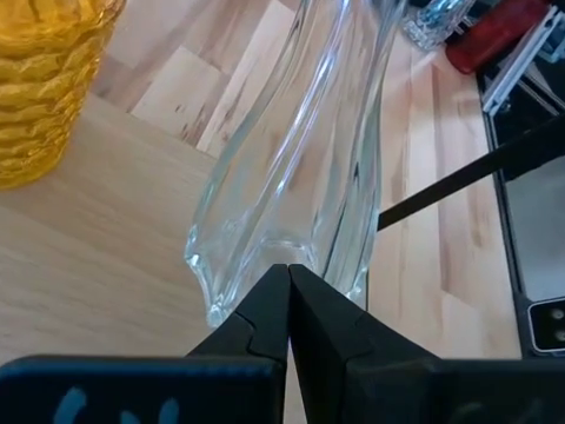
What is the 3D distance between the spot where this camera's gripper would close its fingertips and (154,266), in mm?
63

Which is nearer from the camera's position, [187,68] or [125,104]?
[125,104]

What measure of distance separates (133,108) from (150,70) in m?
0.037

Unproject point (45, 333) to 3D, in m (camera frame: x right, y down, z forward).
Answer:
(-0.076, 0.039, 0.115)

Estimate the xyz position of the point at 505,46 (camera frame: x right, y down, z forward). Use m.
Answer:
(0.298, -0.222, 0.531)

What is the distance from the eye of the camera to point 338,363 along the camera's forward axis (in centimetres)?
6.2

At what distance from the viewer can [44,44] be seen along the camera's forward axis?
8.0cm

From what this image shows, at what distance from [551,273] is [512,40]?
234.1 cm

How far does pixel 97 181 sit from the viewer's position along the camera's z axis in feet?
0.484

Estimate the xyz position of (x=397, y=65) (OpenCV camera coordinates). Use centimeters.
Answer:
(13.3, -17.2, 45.6)

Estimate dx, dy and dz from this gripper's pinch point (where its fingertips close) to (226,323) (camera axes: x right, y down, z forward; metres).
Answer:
(-0.013, 0.000, -0.042)

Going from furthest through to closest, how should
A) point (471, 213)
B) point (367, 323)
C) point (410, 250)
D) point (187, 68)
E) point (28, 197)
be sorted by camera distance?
1. point (471, 213)
2. point (410, 250)
3. point (187, 68)
4. point (28, 197)
5. point (367, 323)

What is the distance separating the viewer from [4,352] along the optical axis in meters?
0.107

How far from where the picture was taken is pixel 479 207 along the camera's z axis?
1.336ft

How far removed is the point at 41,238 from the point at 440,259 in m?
0.298

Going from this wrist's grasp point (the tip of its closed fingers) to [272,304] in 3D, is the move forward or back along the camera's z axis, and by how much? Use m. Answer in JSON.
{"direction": "back", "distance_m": 0.032}

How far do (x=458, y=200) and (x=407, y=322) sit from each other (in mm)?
169

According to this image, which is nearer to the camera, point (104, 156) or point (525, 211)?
point (104, 156)

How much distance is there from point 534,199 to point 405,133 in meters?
2.852

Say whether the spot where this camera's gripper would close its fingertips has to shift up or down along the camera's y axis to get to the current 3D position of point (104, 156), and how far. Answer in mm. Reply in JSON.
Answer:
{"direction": "up", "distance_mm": 43}

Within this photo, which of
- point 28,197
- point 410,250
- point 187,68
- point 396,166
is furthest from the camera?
point 396,166

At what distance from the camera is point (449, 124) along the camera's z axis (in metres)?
0.460

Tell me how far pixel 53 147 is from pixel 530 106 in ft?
2.294

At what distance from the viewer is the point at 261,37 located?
0.333 meters

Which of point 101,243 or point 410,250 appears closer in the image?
point 101,243

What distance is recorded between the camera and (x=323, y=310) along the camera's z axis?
0.076 m

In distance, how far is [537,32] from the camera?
1.697 feet
